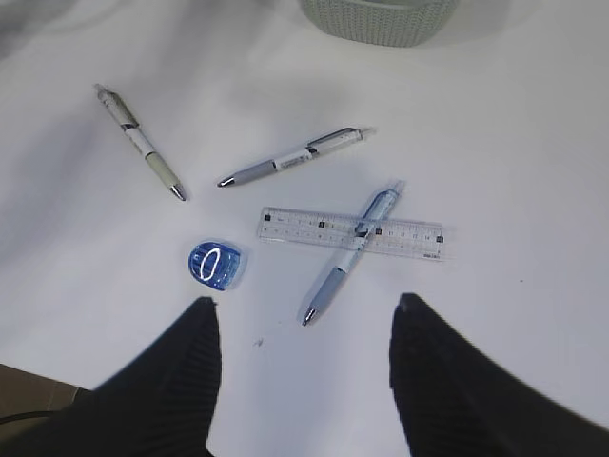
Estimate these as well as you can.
Input: distance camera pixel 381,57
Output: about 17.4 inches
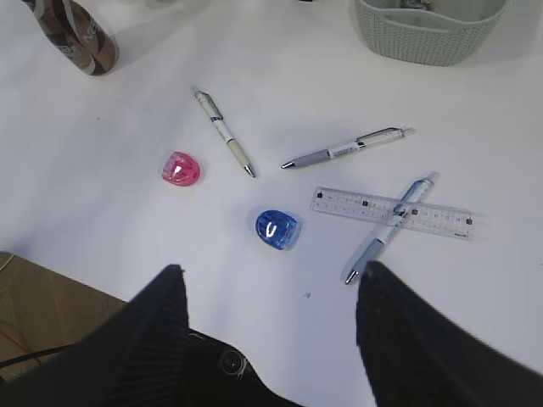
Input: distance camera pixel 75,341
Output: about 48.8 inches
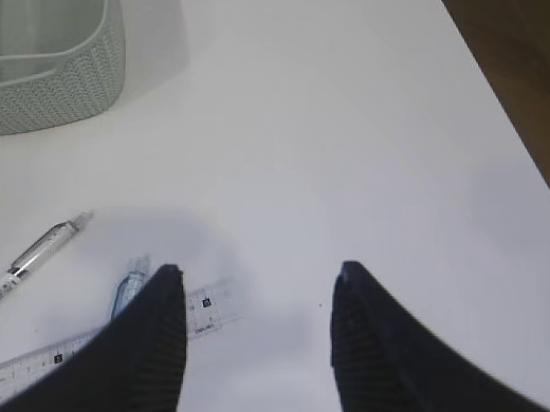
Input: distance camera pixel 451,4
Output: about 54.7 inches
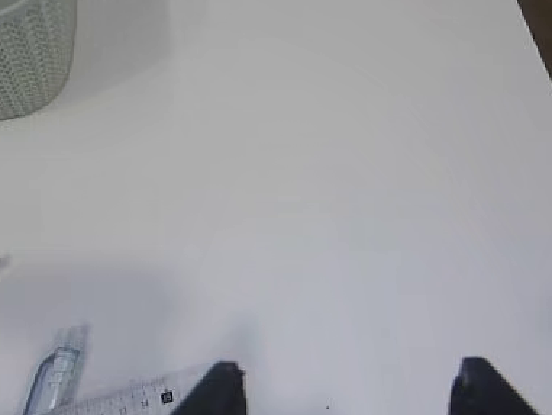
Input: distance camera pixel 535,63
Output: about 18.1 inches
